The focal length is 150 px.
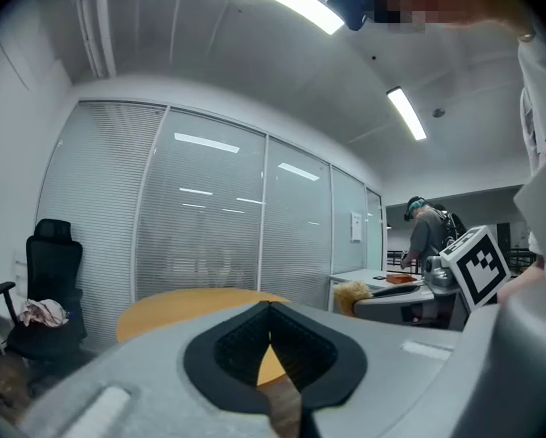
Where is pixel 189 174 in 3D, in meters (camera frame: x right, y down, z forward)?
(-0.744, -0.405, 1.218)

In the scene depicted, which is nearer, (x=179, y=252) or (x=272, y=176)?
(x=179, y=252)

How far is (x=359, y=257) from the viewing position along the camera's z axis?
92.75 inches

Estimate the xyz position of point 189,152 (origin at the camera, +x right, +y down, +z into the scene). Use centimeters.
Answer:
(-77.4, -62.9, 123.8)

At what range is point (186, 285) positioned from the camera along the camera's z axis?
3.541 ft

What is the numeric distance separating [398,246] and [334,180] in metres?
2.893

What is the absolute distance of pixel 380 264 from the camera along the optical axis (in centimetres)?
287.0

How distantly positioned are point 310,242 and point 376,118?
9.313 ft

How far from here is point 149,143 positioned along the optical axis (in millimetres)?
1046

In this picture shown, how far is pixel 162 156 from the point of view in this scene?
1108 millimetres

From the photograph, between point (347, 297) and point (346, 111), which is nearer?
point (347, 297)

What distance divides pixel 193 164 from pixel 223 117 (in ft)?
2.172

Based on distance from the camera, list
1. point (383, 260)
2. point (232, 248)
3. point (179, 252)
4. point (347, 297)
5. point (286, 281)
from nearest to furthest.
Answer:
point (347, 297) < point (179, 252) < point (232, 248) < point (286, 281) < point (383, 260)

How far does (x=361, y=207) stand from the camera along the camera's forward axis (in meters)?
2.590

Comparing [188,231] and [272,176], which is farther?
[272,176]

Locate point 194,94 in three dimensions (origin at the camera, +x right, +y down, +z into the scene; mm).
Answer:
(-866, -1413, 1306)

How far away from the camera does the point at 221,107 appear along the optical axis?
1.457 meters

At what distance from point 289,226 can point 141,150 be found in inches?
65.01

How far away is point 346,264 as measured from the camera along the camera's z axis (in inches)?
83.95

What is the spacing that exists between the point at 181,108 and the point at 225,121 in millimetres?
486

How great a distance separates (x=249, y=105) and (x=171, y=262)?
77.52 inches

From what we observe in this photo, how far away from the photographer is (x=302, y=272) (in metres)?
1.679

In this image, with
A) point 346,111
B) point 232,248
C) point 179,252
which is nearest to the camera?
point 179,252
